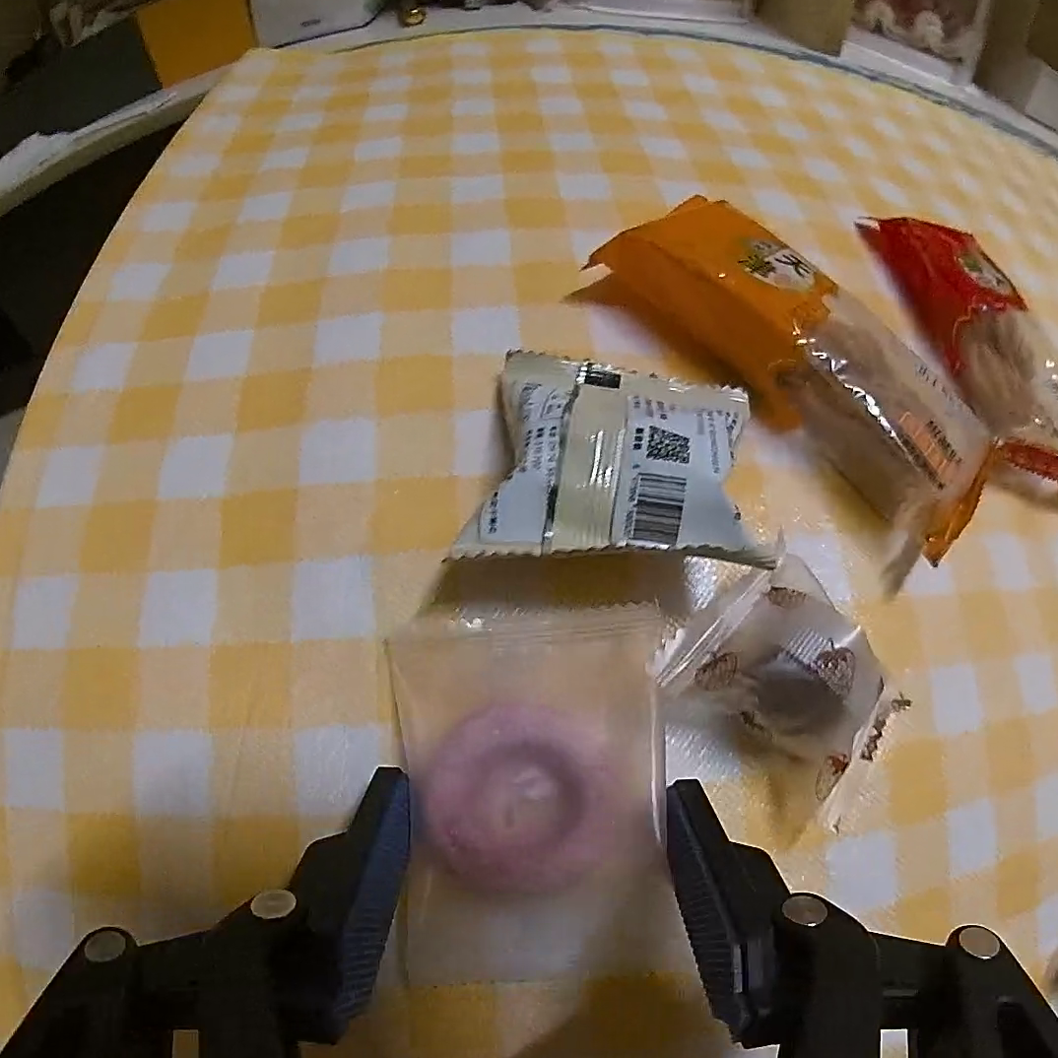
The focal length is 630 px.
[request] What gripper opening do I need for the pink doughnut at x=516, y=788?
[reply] 3.7 cm.
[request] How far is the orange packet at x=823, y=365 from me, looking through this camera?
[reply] 13.5 cm.
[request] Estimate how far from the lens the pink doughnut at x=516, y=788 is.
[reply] 11.4 cm.
